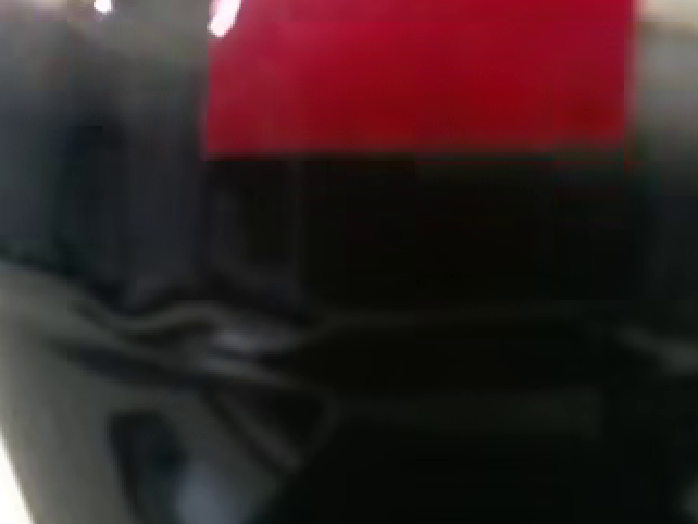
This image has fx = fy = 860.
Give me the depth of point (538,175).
From the viewpoint of this photo, point (538,175) is 14.0 cm away.
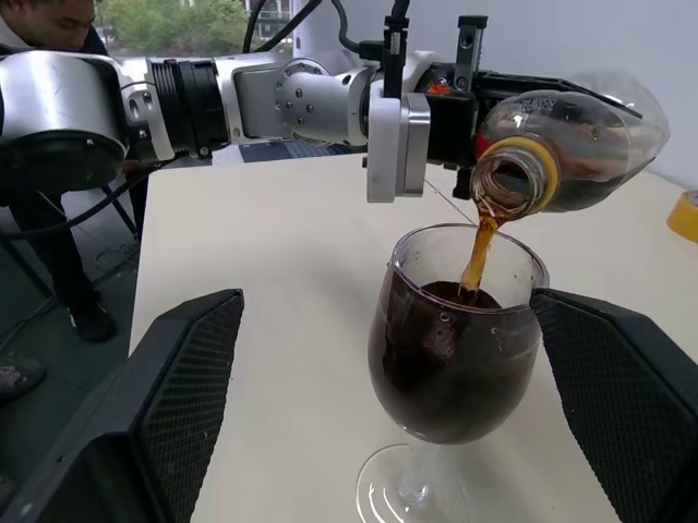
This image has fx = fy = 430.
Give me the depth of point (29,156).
From the viewpoint of this photo, point (29,156) is 22.8 cm away.
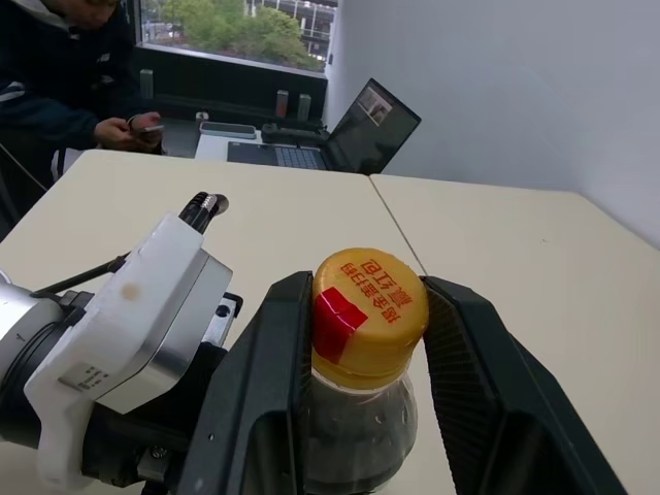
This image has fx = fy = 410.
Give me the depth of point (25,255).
From the viewpoint of this photo, point (25,255) is 33.4 cm away.
